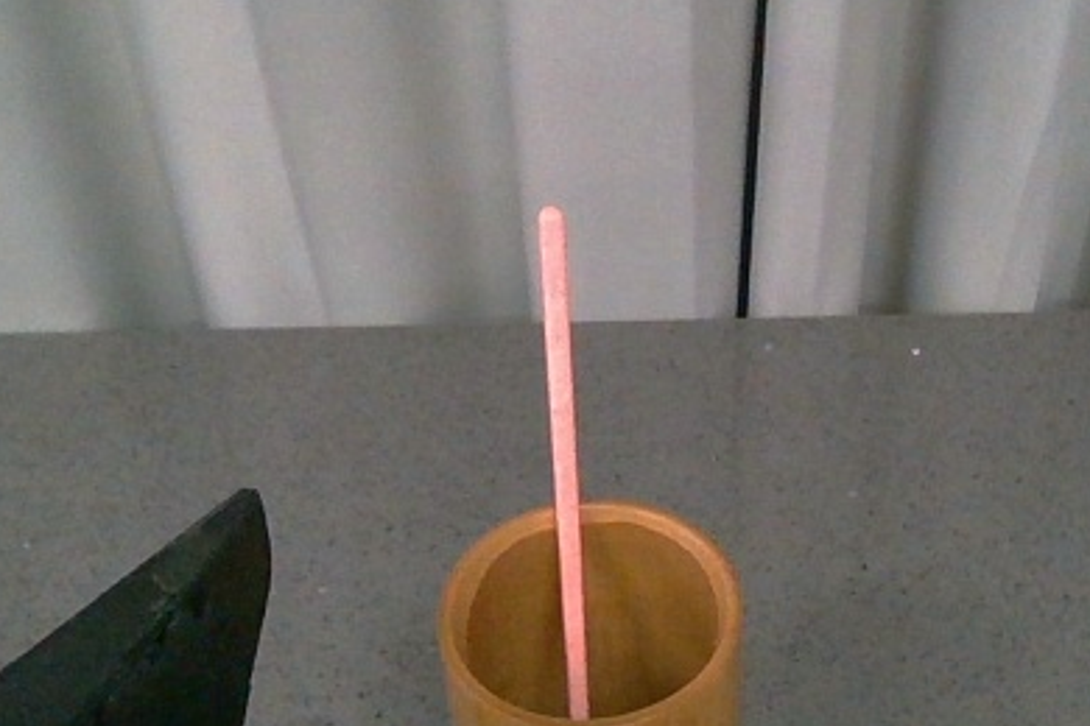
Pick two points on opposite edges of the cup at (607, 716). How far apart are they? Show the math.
Physical span: about 7.2 cm
Edge pixels: (454, 716), (736, 716)
Span in pixels = 736 - 454 = 282 px
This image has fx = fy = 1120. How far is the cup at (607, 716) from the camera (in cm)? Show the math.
Distance = focal length * physical span / span in pixels = 1120 * 7.2 / 282 = 28.6 cm
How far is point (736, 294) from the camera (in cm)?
66.5
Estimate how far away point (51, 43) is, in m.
0.59
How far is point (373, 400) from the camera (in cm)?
59.2
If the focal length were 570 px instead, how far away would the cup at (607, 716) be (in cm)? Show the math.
Distance = focal length * physical span / span in pixels = 570 * 7.2 / 282 = 14.6 cm
